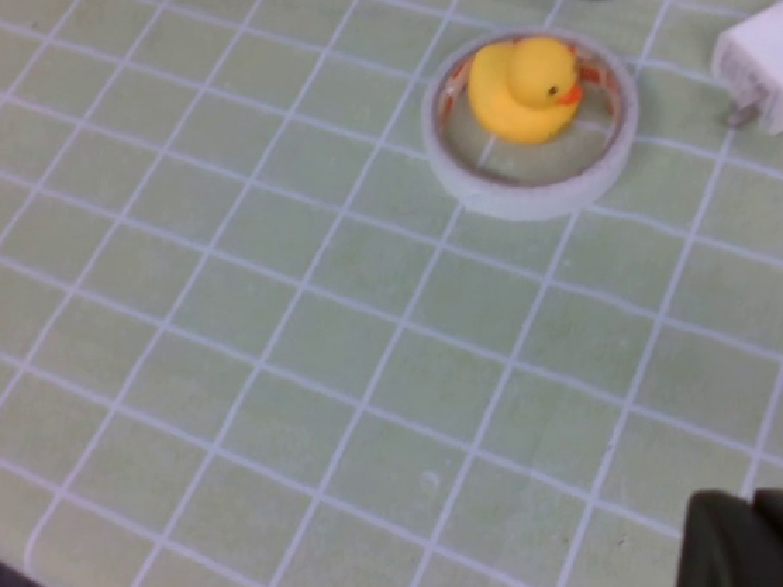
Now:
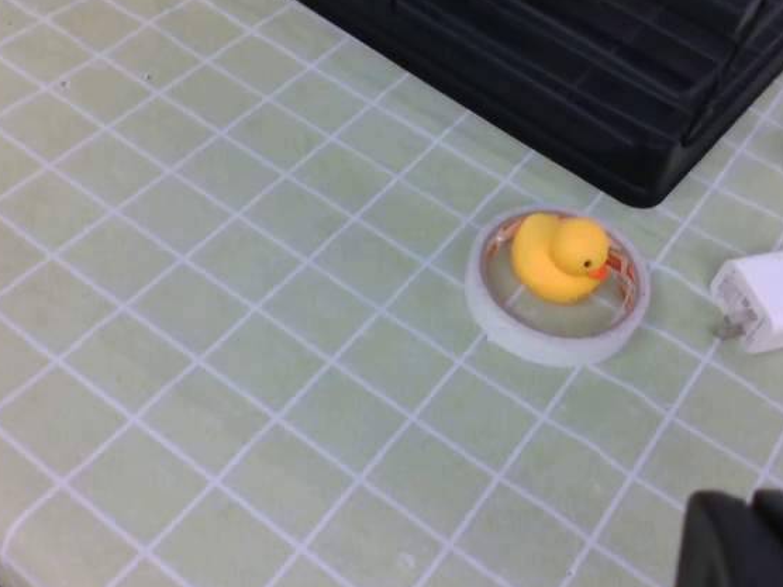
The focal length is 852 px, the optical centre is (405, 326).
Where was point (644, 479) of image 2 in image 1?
[674, 318]
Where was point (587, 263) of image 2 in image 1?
[553, 90]
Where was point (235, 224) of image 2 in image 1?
[164, 162]
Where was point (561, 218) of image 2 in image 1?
[515, 43]
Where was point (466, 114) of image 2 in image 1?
out of view
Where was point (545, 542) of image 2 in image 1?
[576, 419]
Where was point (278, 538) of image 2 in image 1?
[291, 491]
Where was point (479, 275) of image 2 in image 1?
[437, 140]
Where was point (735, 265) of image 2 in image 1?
[731, 36]
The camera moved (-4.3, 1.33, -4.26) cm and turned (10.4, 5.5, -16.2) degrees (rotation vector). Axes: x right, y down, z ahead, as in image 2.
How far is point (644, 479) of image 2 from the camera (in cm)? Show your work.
In image 1: (674, 318)
Lens distortion: small
Corrected for the turn = (674, 318) rotated by (-10.4, -5.5, 16.2) degrees = (562, 535)
Shift in x = 562 - 644 = -82 px
Pixels from centre = 562 - 405 = 157 px
Depth = (focal length × move right - pixels from centre × move ahead) / shift = (852 × (-4.3) - 157 × (-4.26)) / (-82) = (-3663.6 - (-668.82)) / (-82) = -2994.78 / (-82) = 36.5 cm
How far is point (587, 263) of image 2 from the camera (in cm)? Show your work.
In image 1: (553, 90)
Lens distortion: small
Corrected for the turn = (553, 90) rotated by (-10.4, -5.5, 16.2) degrees = (504, 287)
Shift in x = 504 - 587 = -83 px
Pixels from centre = 504 - 405 = 99 px
Depth = (focal length × move right - pixels from centre × move ahead) / shift = (852 × (-4.3) - 99 × (-4.26)) / (-83) = (-3663.6 - (-421.74)) / (-83) = -3241.86 / (-83) = 39.1 cm
